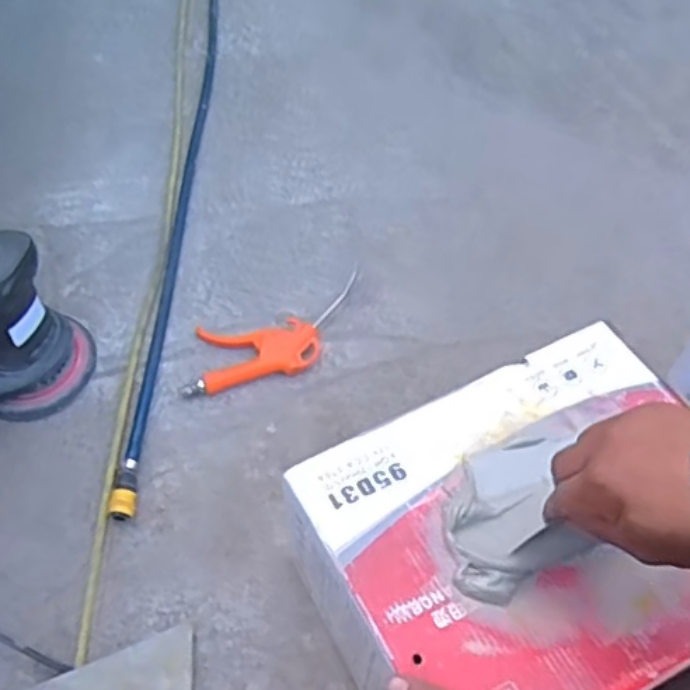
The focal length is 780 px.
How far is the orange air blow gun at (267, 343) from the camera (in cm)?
88.7
